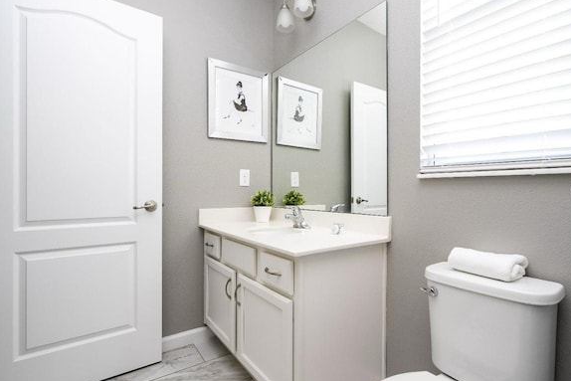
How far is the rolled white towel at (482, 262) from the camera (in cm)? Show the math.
Edge pixels: (447, 259), (526, 269)
Physical size ≈ 24.8 cm
Size in pixels = √((526 - 447)² + (269 - 259)²) = 80 px
Focal length ≈ 290 px
Depth = focal length · physical size / size in pixels = 290 · 24.8 / 80 = 89.9 cm
